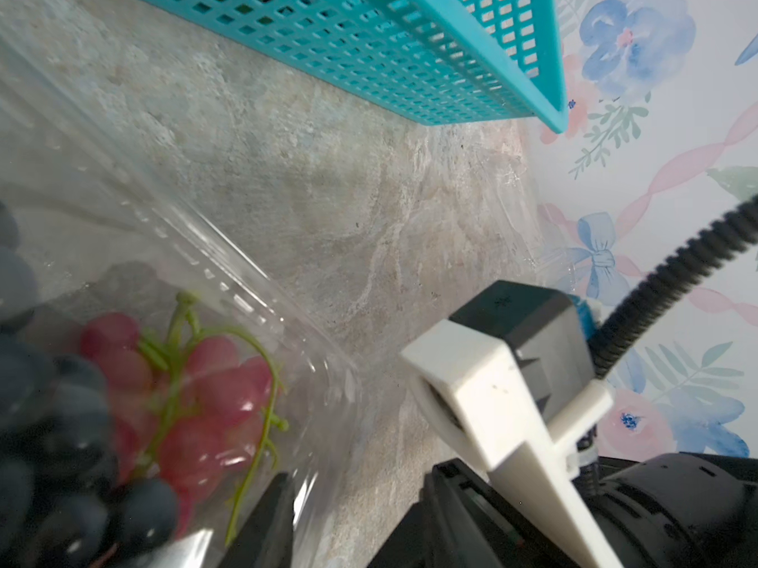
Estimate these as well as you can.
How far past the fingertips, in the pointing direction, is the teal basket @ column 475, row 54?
Approximately 4.4 in.
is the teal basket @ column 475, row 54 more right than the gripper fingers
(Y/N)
Y.
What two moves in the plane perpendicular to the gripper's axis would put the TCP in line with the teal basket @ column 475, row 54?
Right: 1.8 in, up: 3.7 in.
